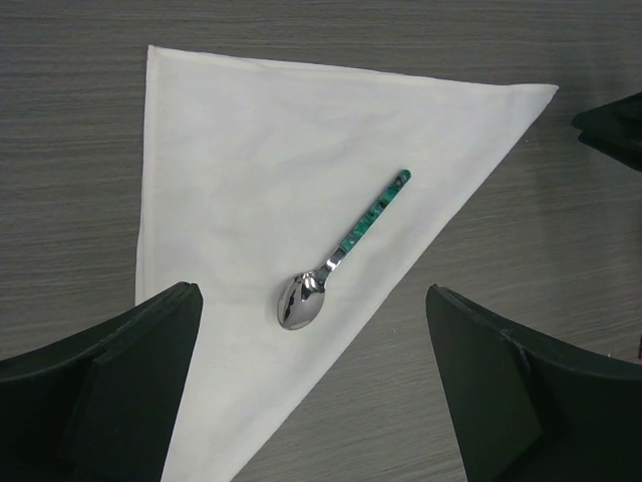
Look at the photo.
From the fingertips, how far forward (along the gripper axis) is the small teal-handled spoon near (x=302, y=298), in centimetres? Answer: Estimated 12.3 centimetres.
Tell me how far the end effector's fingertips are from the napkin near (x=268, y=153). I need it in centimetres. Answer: roughly 27.6 centimetres
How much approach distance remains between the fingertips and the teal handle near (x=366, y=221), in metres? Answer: The teal handle near (x=366, y=221): 0.198 metres.
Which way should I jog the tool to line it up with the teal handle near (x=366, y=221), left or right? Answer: Right, I think.
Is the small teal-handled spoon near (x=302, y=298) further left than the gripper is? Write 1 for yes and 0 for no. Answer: 1
